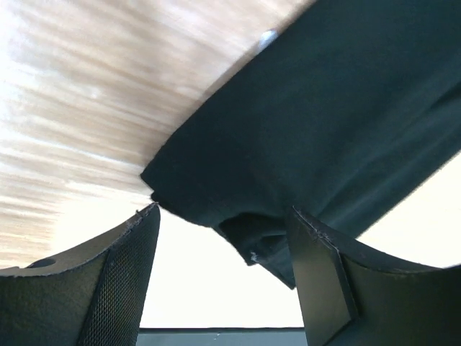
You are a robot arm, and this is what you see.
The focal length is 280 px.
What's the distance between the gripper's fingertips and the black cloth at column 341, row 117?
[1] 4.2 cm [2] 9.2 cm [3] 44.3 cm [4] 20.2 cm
2
